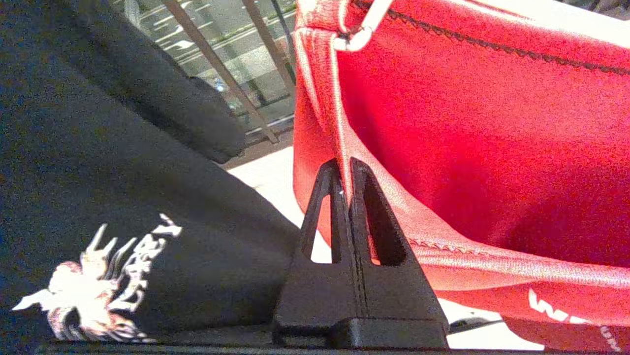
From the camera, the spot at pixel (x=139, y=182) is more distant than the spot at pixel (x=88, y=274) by 58 mm.
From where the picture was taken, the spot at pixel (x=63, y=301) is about 230 mm away.
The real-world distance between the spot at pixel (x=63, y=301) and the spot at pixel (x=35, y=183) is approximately 89 mm.
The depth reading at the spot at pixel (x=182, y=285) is 325 mm.
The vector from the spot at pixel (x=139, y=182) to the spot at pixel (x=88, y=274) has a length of 94 mm.
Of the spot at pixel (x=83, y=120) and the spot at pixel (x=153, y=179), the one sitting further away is the spot at pixel (x=153, y=179).
